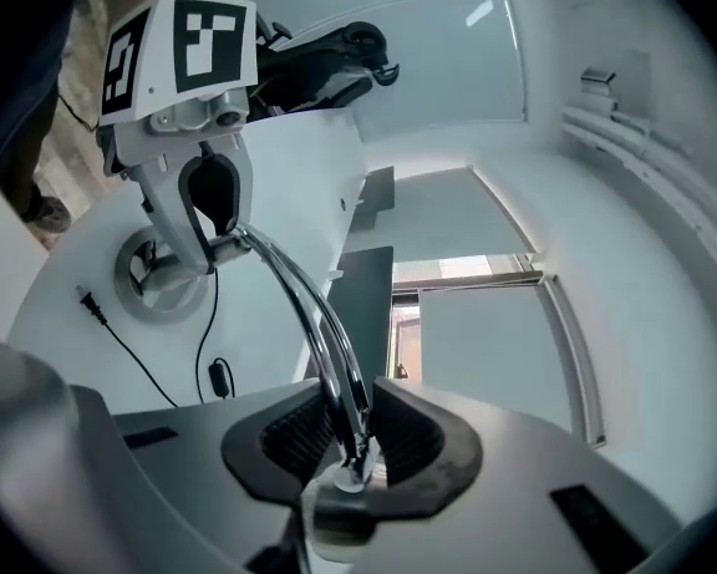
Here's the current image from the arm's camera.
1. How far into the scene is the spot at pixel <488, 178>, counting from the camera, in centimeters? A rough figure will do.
125 cm.
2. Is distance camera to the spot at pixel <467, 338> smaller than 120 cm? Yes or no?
Yes.
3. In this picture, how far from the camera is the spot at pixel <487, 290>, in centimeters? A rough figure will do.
77 cm.
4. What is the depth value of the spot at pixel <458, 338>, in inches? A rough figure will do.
27 in.
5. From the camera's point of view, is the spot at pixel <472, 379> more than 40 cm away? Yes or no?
Yes.
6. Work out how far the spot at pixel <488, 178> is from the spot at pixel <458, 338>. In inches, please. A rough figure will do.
56 in.
